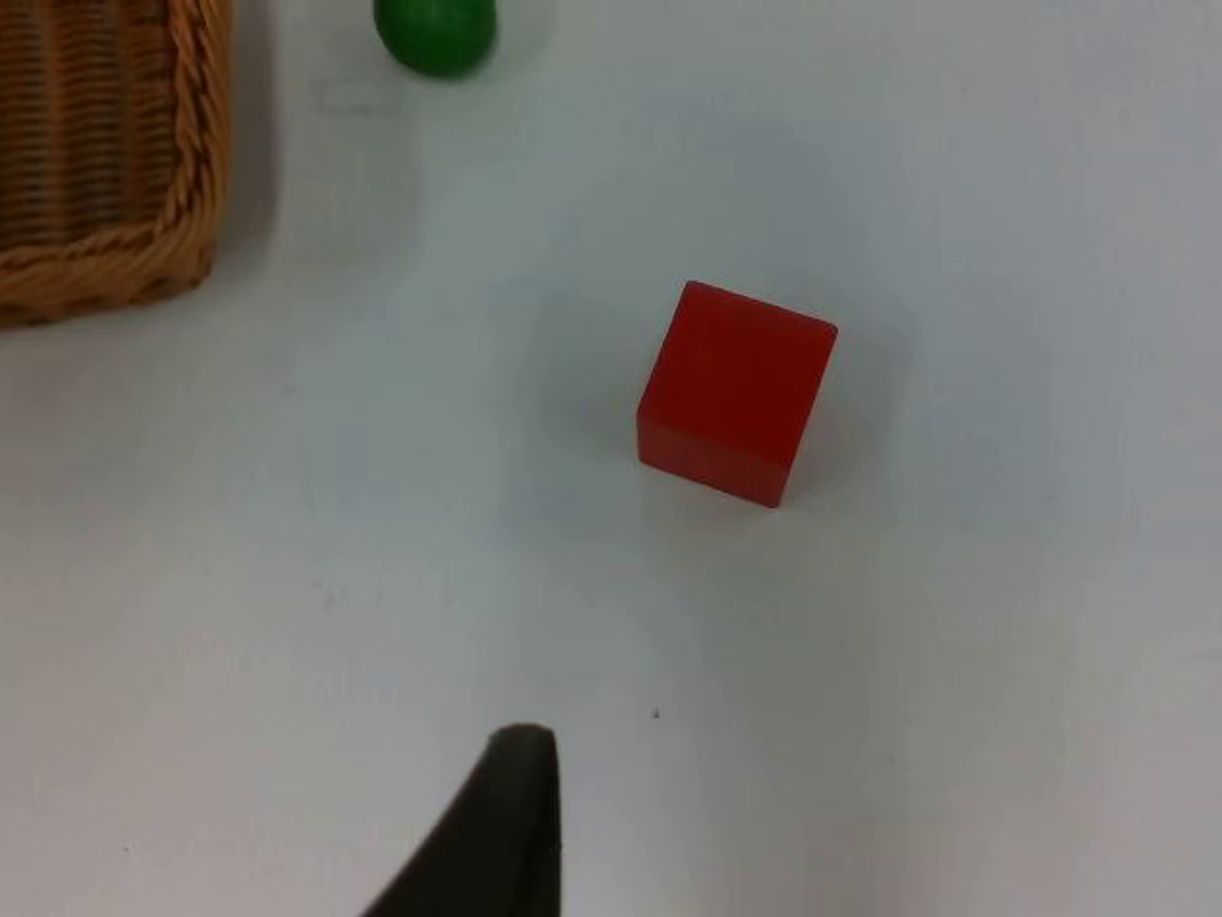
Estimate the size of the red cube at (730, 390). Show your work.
Actual span ≈ 6.2 cm
Edges: (699, 482), (762, 302)
Apparent span = √((762 - 699)² + (482 - 302)²) = 191 px
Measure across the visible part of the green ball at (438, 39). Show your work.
Actual span ≈ 3.9 cm
Edges: (382, 39), (493, 39)
Apparent span = 493 - 382 = 111 px
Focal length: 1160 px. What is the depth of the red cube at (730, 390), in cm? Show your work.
Depth = focal length · actual span / apparent span = 1160 · 6.2 / 191 = 37.7 cm
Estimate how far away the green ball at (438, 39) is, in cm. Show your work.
Depth = focal length · actual span / apparent span = 1160 · 3.9 / 111 = 40.8 cm
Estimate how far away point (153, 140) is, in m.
0.419
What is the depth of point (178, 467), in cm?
39.5
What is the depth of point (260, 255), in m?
0.419
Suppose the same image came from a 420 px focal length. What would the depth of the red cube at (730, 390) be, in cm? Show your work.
Depth = focal length · actual span / apparent span = 420 · 6.2 / 191 = 13.6 cm
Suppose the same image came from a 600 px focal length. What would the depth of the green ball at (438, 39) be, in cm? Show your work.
Depth = focal length · actual span / apparent span = 600 · 3.9 / 111 = 21.1 cm
